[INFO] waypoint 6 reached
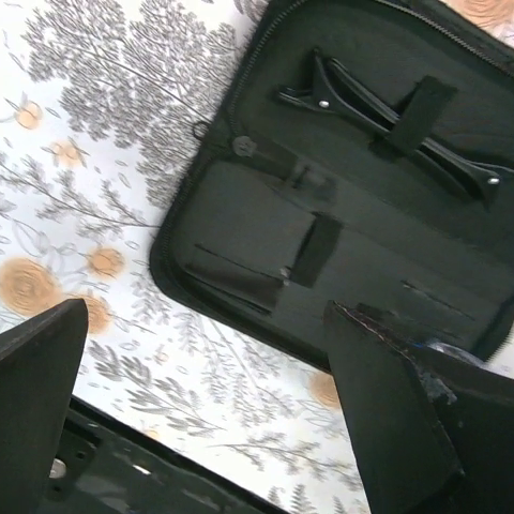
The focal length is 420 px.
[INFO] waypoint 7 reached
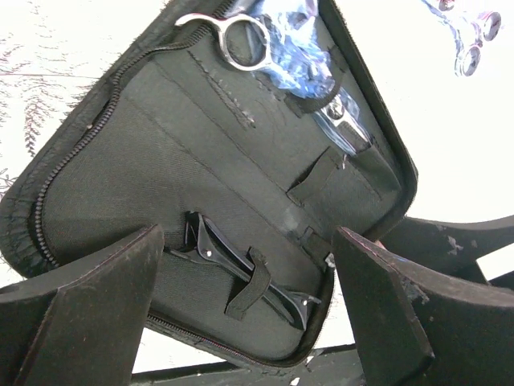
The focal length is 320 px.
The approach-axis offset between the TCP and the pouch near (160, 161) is 3.2 centimeters.
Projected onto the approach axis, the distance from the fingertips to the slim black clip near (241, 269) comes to 0.9 centimeters.
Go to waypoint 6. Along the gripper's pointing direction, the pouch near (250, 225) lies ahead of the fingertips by 9.3 centimeters.
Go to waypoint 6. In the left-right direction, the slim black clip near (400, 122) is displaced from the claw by 10.1 centimeters to the right.
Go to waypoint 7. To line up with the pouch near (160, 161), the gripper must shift left.
